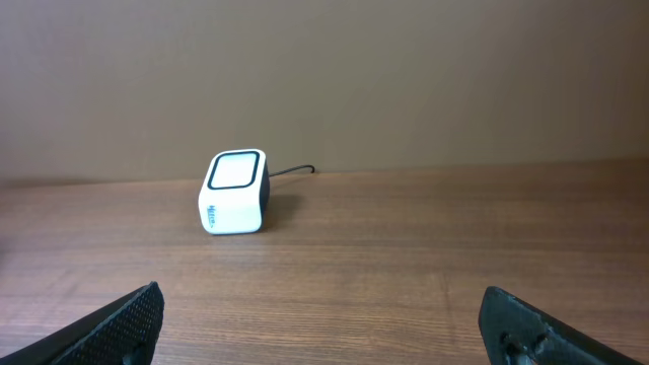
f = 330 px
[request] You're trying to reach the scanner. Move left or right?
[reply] left
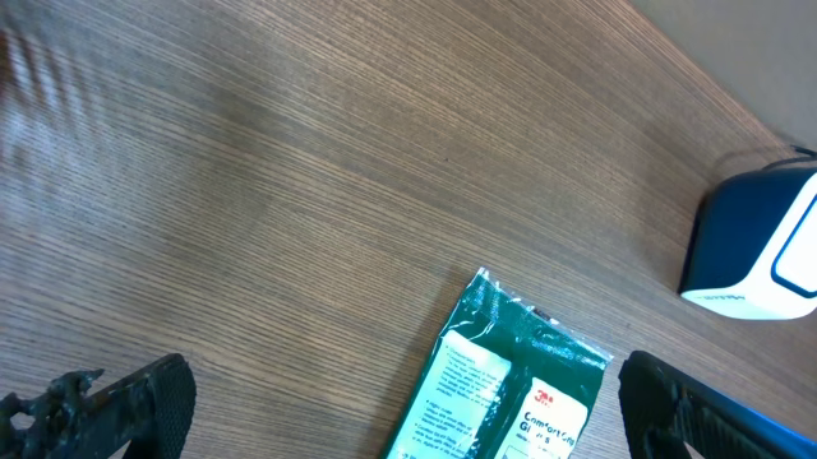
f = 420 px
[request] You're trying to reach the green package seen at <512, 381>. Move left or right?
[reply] right
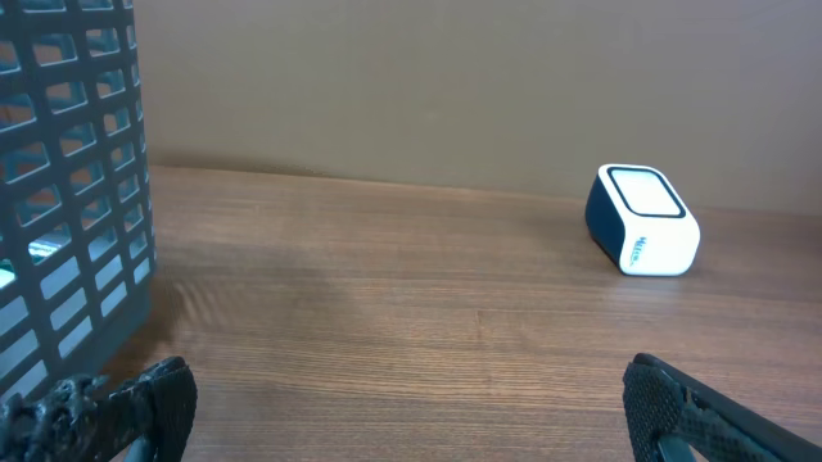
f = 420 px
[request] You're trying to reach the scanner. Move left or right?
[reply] right
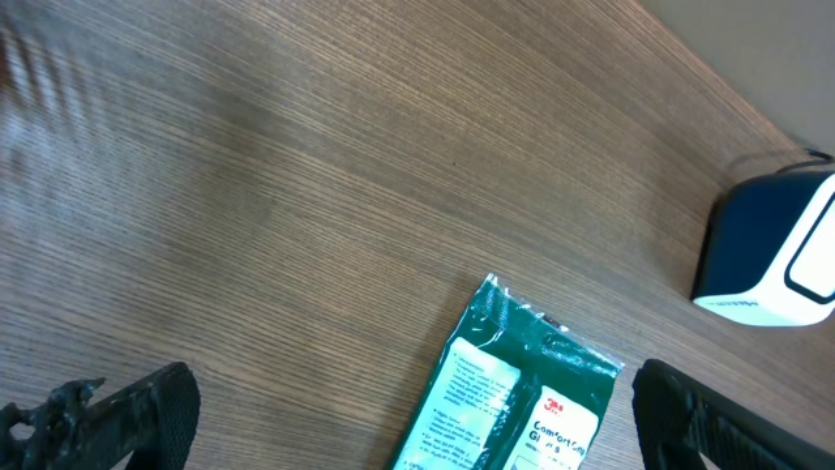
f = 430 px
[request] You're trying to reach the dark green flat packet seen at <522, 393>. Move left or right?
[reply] right
